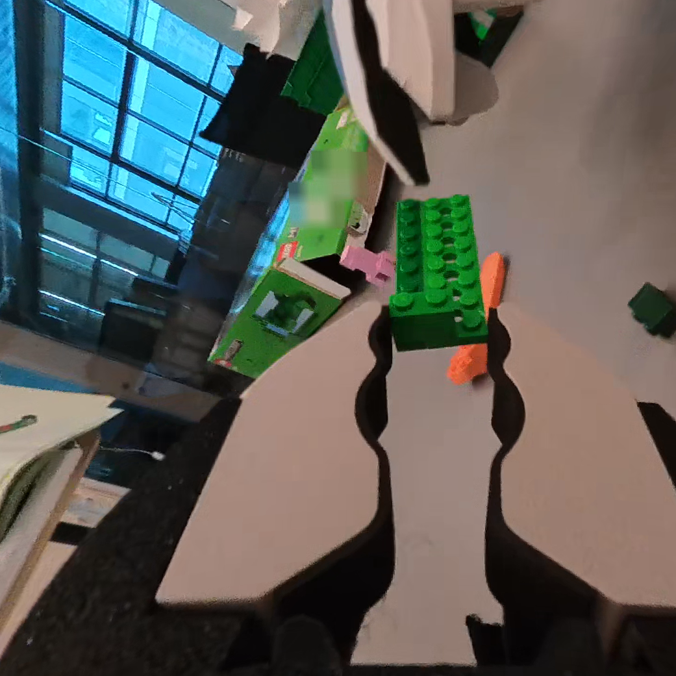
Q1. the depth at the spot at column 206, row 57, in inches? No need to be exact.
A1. 186 inches

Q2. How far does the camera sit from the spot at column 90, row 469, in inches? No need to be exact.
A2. 149 inches

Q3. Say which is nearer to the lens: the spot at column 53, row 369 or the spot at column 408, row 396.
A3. The spot at column 408, row 396

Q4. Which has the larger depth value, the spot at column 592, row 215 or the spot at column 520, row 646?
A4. The spot at column 592, row 215

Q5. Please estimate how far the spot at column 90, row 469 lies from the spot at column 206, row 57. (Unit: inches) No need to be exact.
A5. 134 inches

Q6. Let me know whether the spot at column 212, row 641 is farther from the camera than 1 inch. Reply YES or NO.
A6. YES

